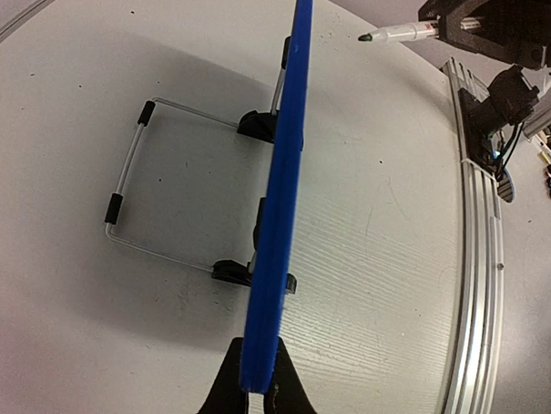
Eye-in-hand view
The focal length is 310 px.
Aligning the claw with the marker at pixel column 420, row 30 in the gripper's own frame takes 83 mm right and 105 mm up.
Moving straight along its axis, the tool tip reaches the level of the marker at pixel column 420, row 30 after 93 mm.
